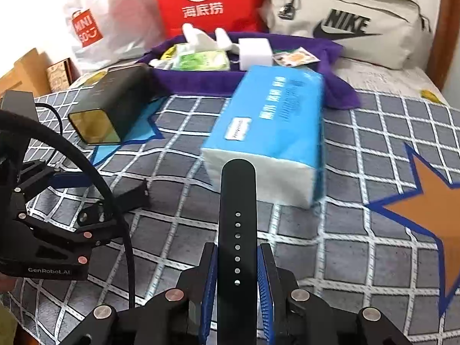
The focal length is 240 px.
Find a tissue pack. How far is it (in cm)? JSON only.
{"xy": [267, 126], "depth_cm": 17.8}
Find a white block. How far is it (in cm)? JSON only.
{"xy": [255, 50], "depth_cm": 32.1}
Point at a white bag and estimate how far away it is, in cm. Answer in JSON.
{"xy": [110, 26], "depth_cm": 37.7}
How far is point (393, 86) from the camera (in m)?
0.317
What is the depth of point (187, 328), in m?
0.066
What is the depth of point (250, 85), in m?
0.223
